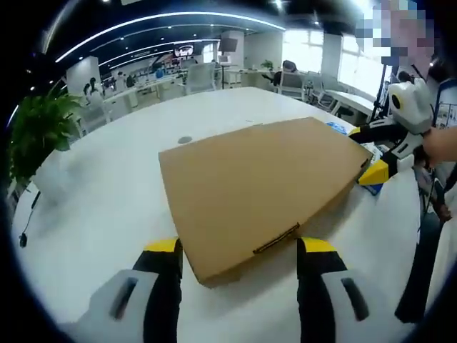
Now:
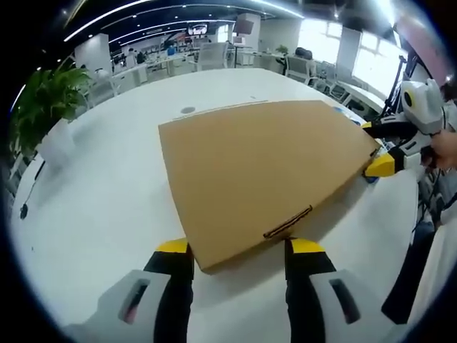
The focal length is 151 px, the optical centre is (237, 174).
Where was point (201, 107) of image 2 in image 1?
[197, 136]
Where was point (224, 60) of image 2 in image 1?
[212, 80]
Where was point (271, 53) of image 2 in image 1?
[257, 69]
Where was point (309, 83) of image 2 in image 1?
[297, 96]
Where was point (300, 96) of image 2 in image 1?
[292, 114]
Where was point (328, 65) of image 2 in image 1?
[313, 74]
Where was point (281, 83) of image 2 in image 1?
[273, 102]
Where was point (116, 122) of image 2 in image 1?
[111, 153]
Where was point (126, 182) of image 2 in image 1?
[129, 221]
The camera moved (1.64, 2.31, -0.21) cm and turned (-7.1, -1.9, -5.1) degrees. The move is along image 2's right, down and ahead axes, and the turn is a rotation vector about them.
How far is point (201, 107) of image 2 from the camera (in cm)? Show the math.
In image 1: (197, 136)
Lens distortion: too large to triangulate
Estimated depth ≈ 38.3 cm
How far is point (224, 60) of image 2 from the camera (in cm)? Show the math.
In image 1: (212, 80)
Lens distortion: too large to triangulate
Estimated depth ≈ 190.4 cm
